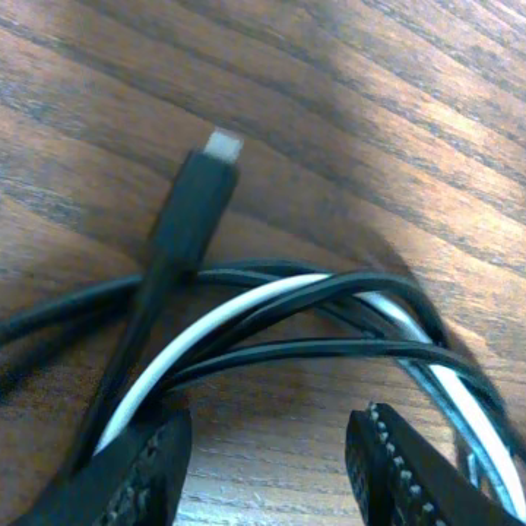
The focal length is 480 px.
Prompt: how far ahead of the gripper tips is the wood grain along its axis
No need to be exact. Say it as you would aloud.
Response: Six centimetres

Prompt: In the wrist cam, what up/down offset separates the end effector's pointing axis from the wood grain? No need to be exact. Say it as you would aloud.
Response: Up four centimetres

Prompt: how much left or right till im lined up with the wood grain
No need to be exact. Say it as you would aloud.
Response: Right six centimetres

